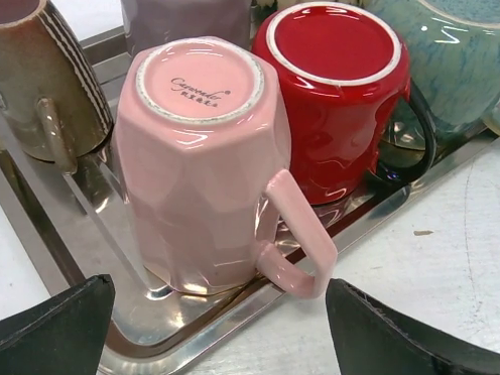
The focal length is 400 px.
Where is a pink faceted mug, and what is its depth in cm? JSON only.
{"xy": [203, 137], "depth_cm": 13.4}
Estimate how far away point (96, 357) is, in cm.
13.4
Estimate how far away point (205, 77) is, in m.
0.14
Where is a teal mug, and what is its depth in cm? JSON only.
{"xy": [471, 41], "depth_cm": 21.6}
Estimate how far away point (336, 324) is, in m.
0.14
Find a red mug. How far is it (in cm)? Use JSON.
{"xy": [341, 61], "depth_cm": 19.5}
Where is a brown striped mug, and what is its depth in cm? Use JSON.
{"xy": [45, 90], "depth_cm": 22.2}
